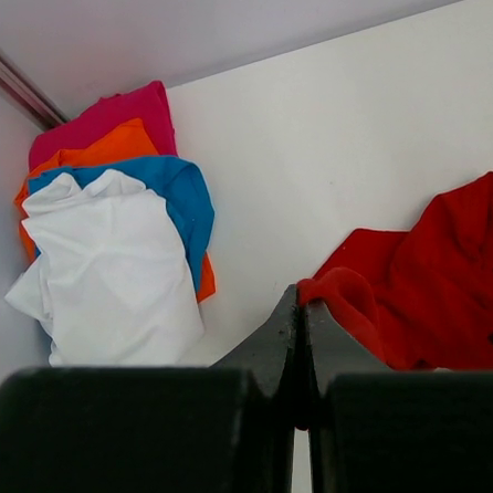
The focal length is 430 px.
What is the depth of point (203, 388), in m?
0.034
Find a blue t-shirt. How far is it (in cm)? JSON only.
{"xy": [172, 177], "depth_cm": 52.5}
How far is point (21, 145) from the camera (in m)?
0.557
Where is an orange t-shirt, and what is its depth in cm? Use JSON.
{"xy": [128, 142], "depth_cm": 55.1}
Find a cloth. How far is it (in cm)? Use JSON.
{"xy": [108, 287], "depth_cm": 46.0}
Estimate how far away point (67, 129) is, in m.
0.581
